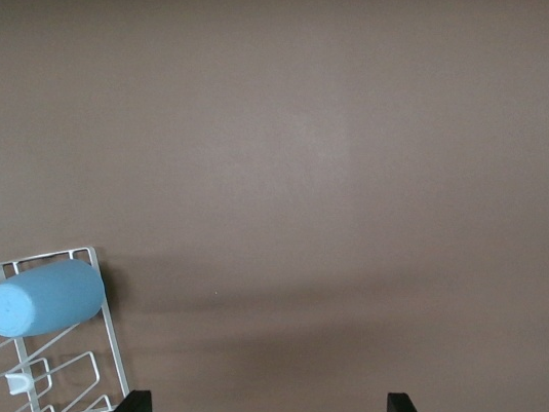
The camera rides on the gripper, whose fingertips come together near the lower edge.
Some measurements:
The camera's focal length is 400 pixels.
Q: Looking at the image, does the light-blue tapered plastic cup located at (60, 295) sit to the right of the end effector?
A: no
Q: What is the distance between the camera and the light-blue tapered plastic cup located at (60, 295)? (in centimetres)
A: 42 cm
